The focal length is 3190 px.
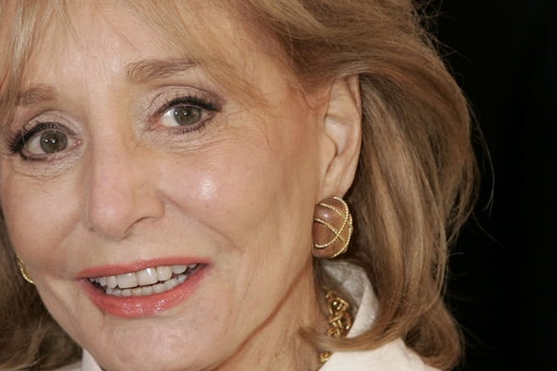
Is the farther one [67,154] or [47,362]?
[47,362]

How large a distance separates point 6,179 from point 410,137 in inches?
20.5

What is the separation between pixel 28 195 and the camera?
3.55 m

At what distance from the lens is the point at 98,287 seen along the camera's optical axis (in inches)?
138

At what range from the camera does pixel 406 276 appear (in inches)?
150

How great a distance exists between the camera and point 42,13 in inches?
134

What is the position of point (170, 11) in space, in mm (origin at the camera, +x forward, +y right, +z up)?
(3343, -114, 182)

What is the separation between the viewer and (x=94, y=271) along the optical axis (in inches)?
136

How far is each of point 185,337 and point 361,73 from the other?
0.48 meters

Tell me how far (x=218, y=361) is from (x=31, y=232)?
0.85 feet

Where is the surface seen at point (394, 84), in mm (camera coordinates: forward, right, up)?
(3766, 137, 120)

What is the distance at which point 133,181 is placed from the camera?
11.0 ft

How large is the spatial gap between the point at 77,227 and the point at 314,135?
33 cm

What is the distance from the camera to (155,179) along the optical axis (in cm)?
336

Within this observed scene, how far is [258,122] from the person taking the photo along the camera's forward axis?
136 inches

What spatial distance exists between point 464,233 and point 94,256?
1.56m

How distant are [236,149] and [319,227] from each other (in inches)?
13.0

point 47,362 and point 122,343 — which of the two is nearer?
point 122,343

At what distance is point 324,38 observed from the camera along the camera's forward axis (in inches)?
138

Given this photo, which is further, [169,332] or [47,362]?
[47,362]

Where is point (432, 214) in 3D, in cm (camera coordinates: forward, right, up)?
(392, 19, -4)
